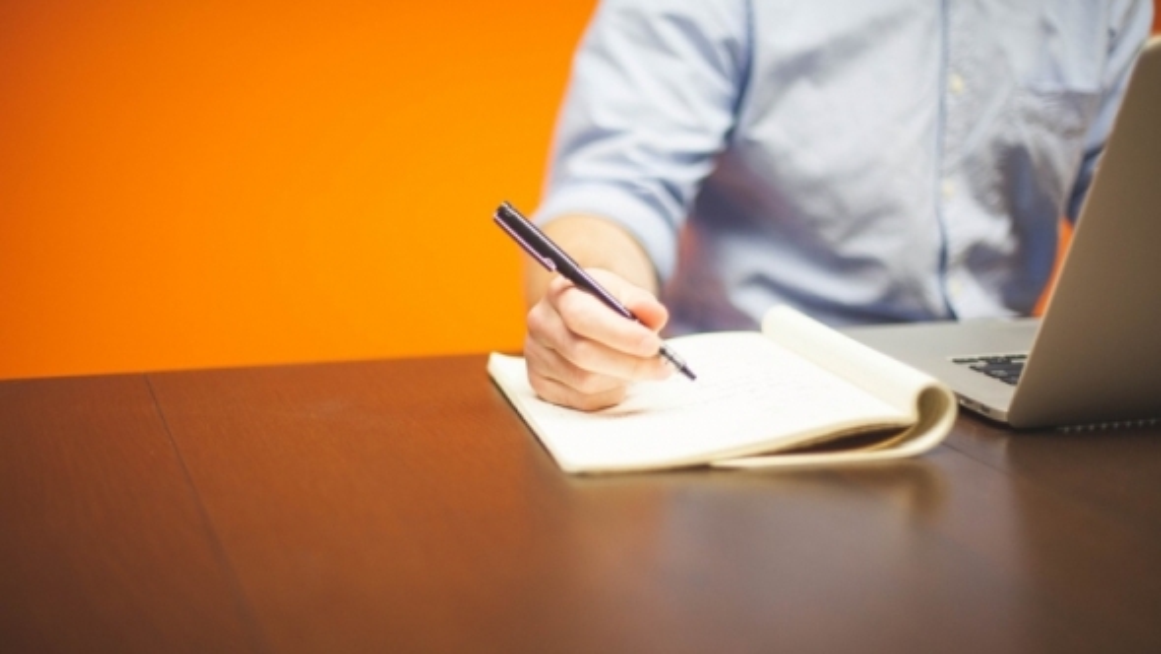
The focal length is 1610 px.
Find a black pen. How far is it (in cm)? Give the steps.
Location: (569, 270)
Endpoints: (496, 209), (695, 377)
Span in the image = √((695 - 496)² + (377 - 209)²) = 260 px
Real span ≈ 14.5 cm
Depth = focal length × real span / span in the image = 1610 × 14.5 / 260 = 89.8 cm
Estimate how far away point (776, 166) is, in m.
1.297
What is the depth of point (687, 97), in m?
1.281
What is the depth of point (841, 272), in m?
1.315
